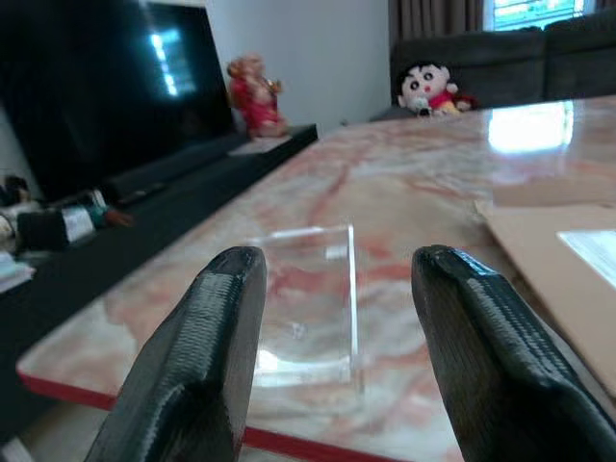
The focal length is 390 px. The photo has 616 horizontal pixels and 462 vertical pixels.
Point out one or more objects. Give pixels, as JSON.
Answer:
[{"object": "bench", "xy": [520, 130]}]

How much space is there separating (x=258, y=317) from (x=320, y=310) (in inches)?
8.33

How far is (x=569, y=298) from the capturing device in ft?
0.765

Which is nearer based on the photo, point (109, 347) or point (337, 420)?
point (337, 420)

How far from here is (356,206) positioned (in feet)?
1.589

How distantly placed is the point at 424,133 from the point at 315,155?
0.229 m

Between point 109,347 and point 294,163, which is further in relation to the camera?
point 294,163

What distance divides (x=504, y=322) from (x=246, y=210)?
0.499m

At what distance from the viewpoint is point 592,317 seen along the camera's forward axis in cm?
21.6

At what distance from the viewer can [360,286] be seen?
1.045ft

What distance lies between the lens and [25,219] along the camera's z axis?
3.286 ft

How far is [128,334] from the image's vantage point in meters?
0.312

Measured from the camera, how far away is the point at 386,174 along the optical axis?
58.0 centimetres

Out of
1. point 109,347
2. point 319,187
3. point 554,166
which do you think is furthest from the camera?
point 319,187

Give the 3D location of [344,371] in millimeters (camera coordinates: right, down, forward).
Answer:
(20, 86, 237)

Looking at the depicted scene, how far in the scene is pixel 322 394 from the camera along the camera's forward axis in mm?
223

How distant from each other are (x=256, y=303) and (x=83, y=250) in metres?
1.084

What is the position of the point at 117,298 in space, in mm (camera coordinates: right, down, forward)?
(-182, 65, 369)
